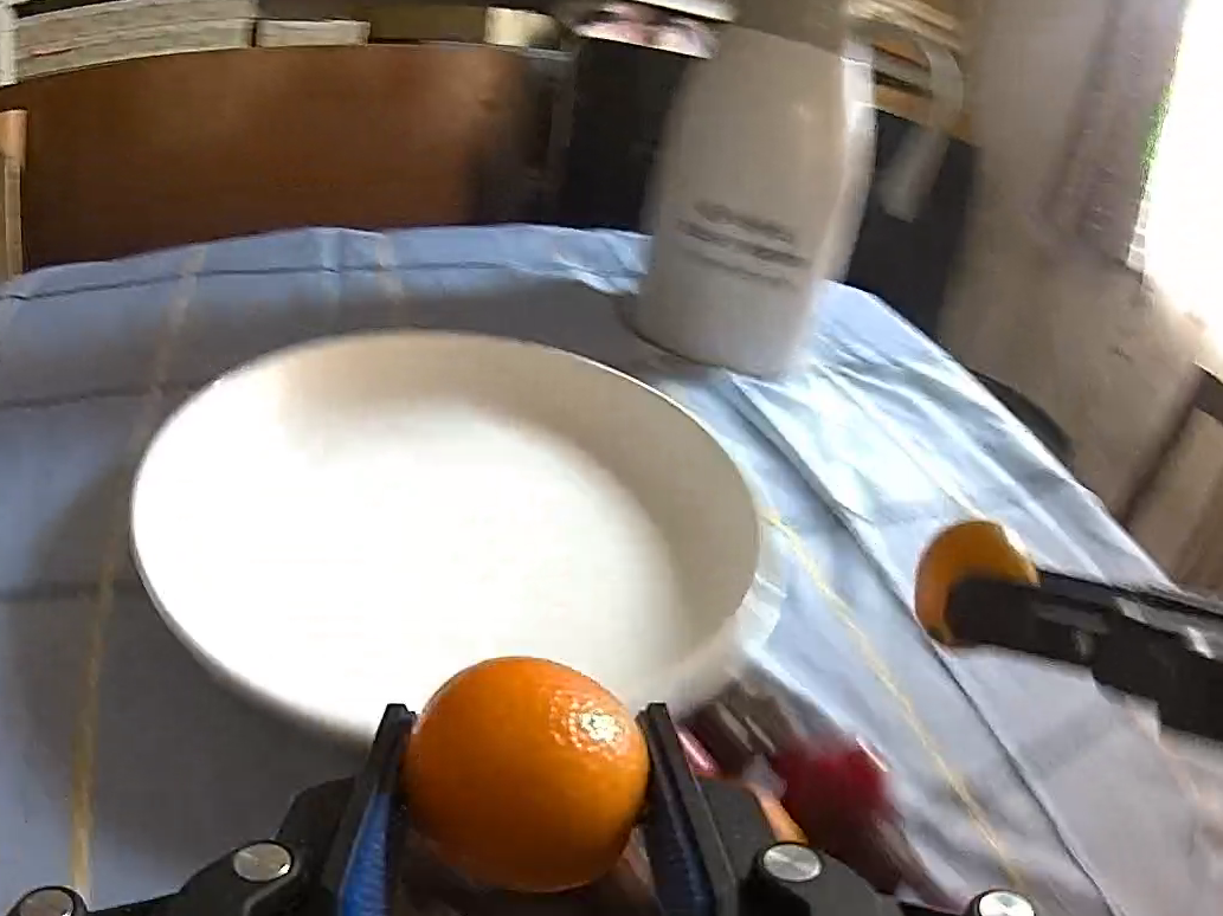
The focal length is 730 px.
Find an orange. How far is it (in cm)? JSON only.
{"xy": [523, 763], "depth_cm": 9.4}
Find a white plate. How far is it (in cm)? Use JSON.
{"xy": [359, 518], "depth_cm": 30.6}
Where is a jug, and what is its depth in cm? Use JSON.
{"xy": [767, 155], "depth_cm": 38.4}
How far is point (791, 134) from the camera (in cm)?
37.6
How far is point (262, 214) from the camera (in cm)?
101.4
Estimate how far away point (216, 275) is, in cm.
49.5
